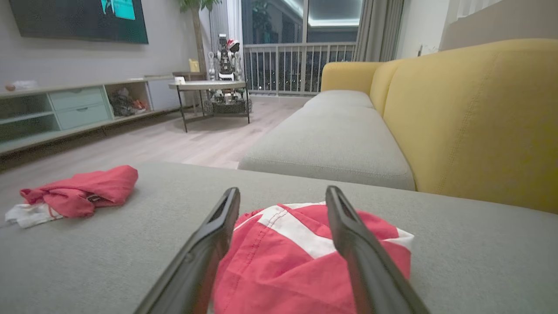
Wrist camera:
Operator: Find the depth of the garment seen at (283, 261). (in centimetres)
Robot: It's roughly 19.8 cm from the lens.
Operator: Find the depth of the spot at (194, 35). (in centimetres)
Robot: It's roughly 301.7 cm from the lens.
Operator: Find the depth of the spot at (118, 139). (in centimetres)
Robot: It's roughly 192.2 cm from the lens.
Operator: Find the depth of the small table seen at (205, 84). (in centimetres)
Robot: It's roughly 198.8 cm from the lens.
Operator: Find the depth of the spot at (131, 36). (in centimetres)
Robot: It's roughly 215.0 cm from the lens.
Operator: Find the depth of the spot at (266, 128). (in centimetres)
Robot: It's roughly 217.5 cm from the lens.
